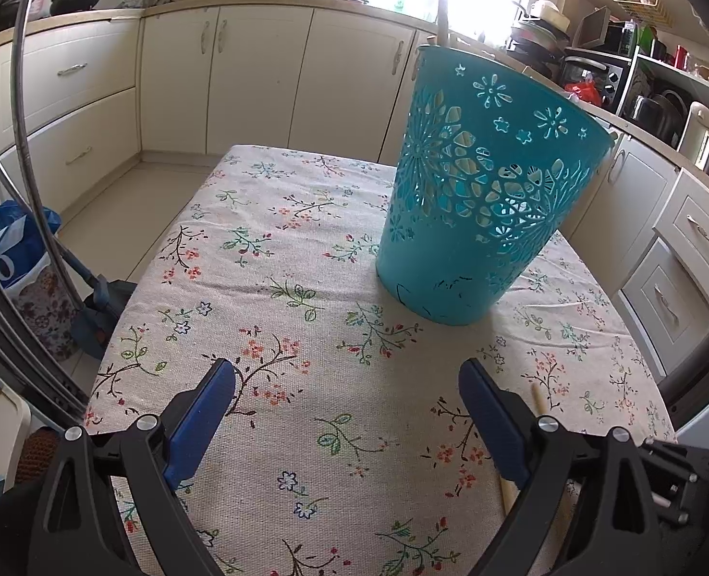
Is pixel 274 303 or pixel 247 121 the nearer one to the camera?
pixel 274 303

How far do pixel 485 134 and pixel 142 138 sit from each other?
59.13 inches

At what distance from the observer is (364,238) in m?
0.248

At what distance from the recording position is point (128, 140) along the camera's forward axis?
90.4 centimetres

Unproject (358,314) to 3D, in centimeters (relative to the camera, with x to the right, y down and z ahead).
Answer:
(0.2, 1.7, 18.6)

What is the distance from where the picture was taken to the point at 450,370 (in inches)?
6.77

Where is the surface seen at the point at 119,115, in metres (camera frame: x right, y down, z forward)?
(-0.973, -0.712, 0.772)

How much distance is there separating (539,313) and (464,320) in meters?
0.102

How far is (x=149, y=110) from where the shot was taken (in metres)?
0.897

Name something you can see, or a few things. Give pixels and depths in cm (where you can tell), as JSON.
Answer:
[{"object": "floral tablecloth", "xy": [275, 256], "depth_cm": 20.4}, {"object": "teal cut-out basket", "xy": [468, 208], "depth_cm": 13.8}, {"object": "wooden stick", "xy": [442, 16]}, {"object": "blue bag", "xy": [6, 251]}]

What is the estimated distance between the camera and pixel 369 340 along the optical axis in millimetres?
174

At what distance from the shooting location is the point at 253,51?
0.791m

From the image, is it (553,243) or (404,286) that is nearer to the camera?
(404,286)

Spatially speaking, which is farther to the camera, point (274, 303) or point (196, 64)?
point (196, 64)

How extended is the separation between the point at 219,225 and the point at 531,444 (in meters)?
0.233

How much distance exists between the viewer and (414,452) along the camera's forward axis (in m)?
0.129

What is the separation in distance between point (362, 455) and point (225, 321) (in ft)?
0.336

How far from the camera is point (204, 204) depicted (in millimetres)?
225
